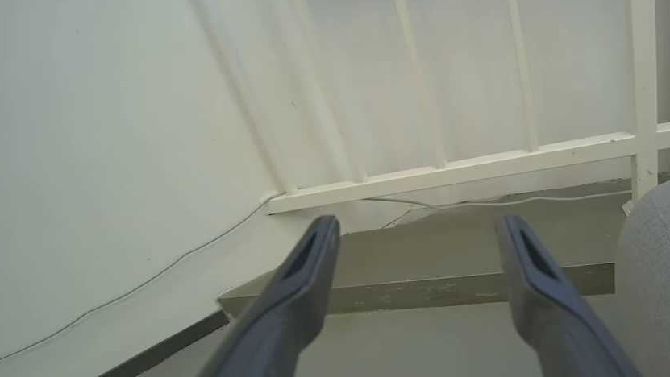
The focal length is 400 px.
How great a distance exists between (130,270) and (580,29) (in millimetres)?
1115

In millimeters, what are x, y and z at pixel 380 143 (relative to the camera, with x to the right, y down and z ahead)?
(123, -120, 1069)

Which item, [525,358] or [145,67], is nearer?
[525,358]

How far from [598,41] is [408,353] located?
767 mm

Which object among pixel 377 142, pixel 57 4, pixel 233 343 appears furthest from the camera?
pixel 377 142

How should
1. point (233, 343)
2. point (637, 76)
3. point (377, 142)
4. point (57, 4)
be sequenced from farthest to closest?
1. point (377, 142)
2. point (57, 4)
3. point (637, 76)
4. point (233, 343)

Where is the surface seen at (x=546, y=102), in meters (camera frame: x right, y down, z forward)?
(0.495, -0.204, 0.864)

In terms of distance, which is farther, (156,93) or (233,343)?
(156,93)

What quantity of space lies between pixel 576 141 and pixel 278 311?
787mm

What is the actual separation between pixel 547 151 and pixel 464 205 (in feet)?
1.04

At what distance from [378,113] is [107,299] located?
75.3cm

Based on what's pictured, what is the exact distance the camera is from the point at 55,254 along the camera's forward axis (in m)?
0.88

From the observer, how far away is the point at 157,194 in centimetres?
92.6

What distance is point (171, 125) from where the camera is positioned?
0.91m

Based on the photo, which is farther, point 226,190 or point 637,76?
point 226,190

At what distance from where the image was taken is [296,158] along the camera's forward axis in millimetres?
1013

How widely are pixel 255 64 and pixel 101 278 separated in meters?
0.57

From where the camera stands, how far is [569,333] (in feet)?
0.22

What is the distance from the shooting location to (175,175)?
3.049 ft

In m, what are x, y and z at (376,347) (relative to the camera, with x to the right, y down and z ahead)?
(0.082, 0.311, 0.759)

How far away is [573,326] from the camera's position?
0.224 feet

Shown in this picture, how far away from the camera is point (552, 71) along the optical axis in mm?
832

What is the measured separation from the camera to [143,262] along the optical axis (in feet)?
3.10
